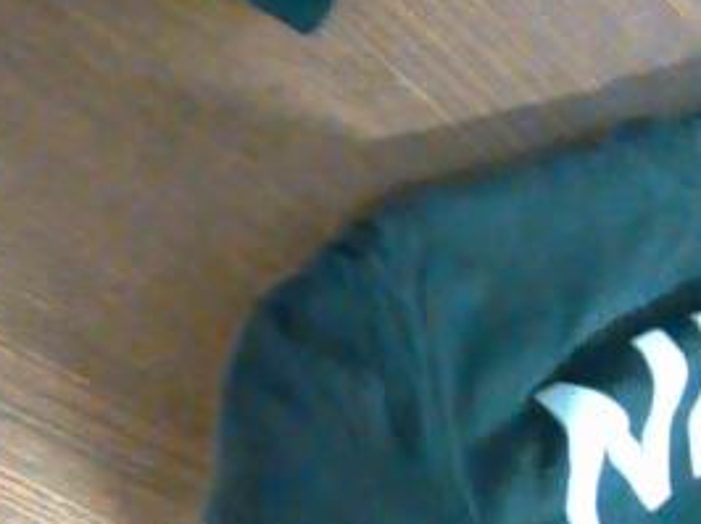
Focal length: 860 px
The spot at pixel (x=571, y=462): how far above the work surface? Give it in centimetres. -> 1.8 cm
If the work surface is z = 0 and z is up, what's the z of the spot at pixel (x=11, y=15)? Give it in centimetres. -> 0.0 cm
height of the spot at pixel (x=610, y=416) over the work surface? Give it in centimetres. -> 1.8 cm
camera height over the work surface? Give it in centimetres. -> 27.0 cm
